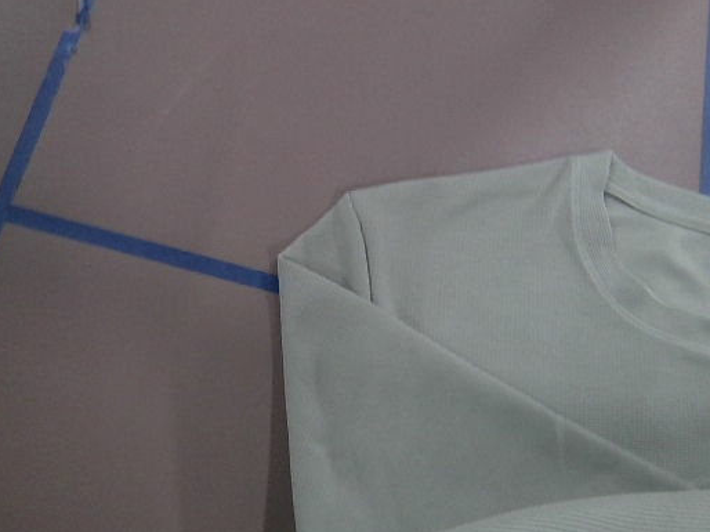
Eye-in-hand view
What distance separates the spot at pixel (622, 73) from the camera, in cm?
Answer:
It's roughly 43.0cm from the lens.
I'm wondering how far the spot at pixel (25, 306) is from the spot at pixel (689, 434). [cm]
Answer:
About 36.1cm.
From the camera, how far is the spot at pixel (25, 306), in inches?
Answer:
I'd estimate 12.6in.
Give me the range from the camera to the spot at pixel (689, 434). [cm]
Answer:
Roughly 35.8cm.
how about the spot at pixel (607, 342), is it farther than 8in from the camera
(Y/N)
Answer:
Y
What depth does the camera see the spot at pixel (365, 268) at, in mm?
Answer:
Maybe 359mm.
